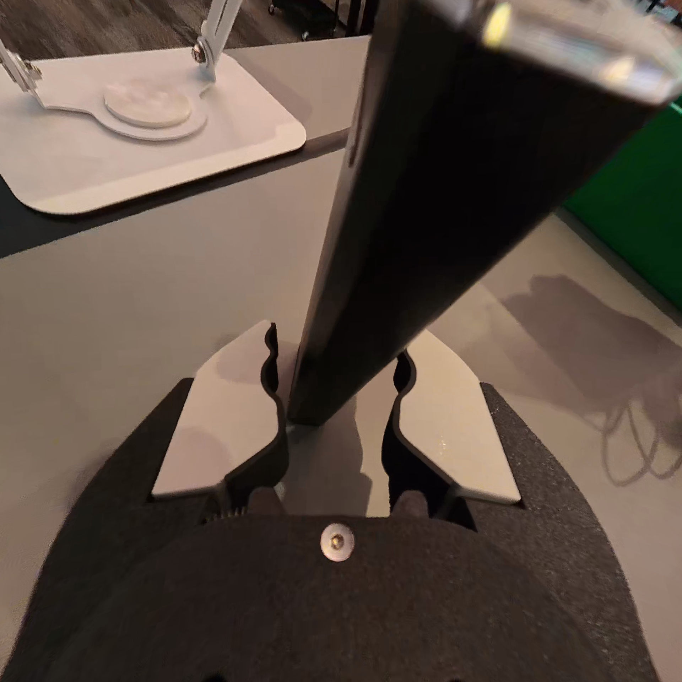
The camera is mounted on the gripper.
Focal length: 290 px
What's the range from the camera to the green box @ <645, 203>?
0.269 m
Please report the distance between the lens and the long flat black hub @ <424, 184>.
0.045 m
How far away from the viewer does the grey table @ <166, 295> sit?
0.179 m
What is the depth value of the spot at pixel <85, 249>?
0.180 m
